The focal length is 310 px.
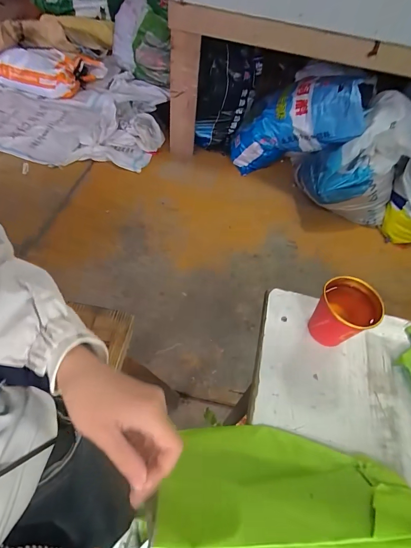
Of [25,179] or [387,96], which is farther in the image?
[25,179]

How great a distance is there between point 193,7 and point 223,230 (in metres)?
0.934

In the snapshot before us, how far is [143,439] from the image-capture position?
0.294 meters

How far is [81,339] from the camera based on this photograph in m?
0.285

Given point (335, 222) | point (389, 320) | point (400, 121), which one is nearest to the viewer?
point (389, 320)

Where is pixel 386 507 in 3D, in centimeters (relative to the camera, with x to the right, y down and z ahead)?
(16.6, 21.4, 28.6)

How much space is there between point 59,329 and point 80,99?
2.389 metres

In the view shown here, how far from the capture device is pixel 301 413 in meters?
0.386

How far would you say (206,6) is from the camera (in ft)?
4.181

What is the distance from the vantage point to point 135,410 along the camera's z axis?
0.257 m

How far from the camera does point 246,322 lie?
1263mm

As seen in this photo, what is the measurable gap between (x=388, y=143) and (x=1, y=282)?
1.642 meters

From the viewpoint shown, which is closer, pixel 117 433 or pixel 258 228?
pixel 117 433

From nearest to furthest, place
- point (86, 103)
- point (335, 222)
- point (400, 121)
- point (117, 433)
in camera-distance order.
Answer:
1. point (117, 433)
2. point (400, 121)
3. point (335, 222)
4. point (86, 103)

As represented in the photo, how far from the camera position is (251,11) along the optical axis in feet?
4.275

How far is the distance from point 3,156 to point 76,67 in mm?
899

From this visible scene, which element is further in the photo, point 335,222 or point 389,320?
point 335,222

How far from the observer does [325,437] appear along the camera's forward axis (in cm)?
37.1

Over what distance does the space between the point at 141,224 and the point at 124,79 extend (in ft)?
4.670

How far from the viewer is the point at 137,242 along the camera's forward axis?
5.055ft

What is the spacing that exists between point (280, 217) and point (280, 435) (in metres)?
1.355

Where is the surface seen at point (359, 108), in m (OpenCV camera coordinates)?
(0.654, -0.705, 1.326)

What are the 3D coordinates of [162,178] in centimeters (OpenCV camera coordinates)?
(-24.7, -54.4, 177.4)
